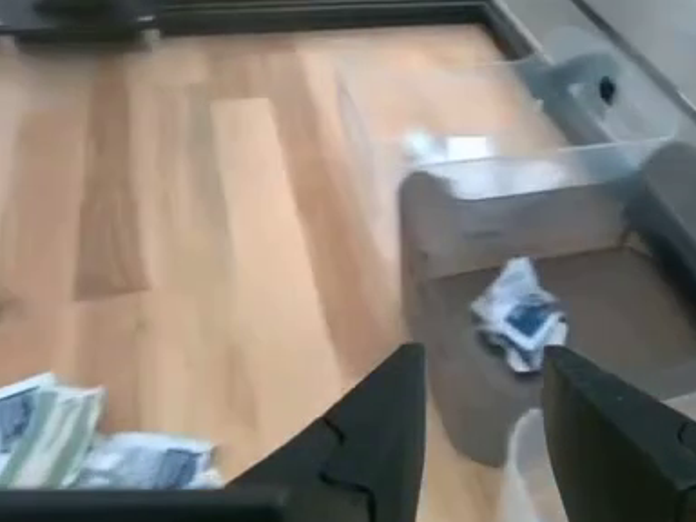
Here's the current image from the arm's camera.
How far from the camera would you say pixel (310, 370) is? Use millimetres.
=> Approximately 315 mm.
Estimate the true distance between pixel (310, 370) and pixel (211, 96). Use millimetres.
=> That's roughly 267 mm.
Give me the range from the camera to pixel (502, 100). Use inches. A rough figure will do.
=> Depth: 20 in.
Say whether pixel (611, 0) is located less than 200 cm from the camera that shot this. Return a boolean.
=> false
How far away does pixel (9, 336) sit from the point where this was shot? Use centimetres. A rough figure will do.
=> It's roughly 33 cm from the lens.
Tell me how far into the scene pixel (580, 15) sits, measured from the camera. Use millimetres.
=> About 2610 mm.
